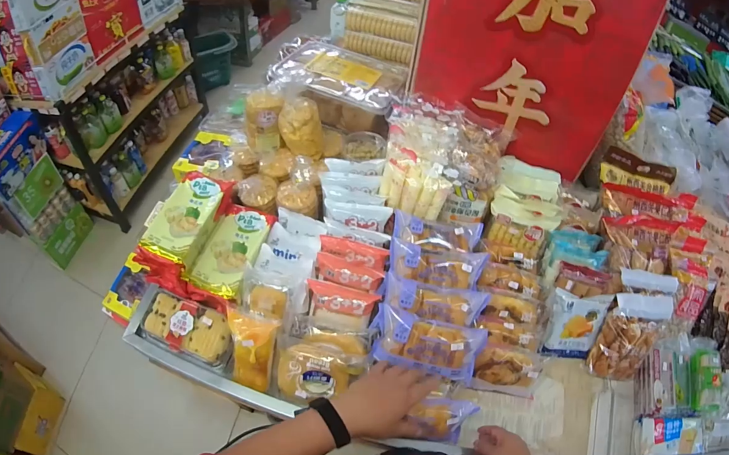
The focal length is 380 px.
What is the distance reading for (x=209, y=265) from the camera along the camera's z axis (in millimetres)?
687

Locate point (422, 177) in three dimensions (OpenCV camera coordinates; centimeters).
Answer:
(11.8, -10.1, 75.2)

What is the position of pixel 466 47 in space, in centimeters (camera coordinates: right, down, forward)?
(21.1, -37.9, 70.2)

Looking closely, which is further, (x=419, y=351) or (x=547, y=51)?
(x=547, y=51)

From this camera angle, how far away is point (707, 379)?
0.54 metres

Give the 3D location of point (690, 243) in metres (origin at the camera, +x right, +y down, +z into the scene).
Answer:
(0.866, 0.048, 0.719)

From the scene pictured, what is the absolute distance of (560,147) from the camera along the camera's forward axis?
0.80 metres

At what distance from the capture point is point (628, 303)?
63.3 cm

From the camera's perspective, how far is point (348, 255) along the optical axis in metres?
0.72

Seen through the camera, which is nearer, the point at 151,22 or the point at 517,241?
the point at 517,241

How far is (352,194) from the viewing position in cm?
79.1

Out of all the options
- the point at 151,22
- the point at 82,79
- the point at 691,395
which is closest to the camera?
the point at 691,395

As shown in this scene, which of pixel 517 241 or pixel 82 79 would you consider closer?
pixel 517 241

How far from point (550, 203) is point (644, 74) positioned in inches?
25.81

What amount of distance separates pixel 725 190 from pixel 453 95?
97.6cm

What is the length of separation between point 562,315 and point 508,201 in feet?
0.91

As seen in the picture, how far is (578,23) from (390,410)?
0.76m

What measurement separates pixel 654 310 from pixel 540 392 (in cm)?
31.3

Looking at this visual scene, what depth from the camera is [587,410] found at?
64.3cm

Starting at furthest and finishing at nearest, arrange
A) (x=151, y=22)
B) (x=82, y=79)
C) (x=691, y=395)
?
(x=151, y=22)
(x=82, y=79)
(x=691, y=395)

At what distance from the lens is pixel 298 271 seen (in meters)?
0.70

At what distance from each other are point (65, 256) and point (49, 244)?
0.378ft

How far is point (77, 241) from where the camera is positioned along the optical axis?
147.8 centimetres
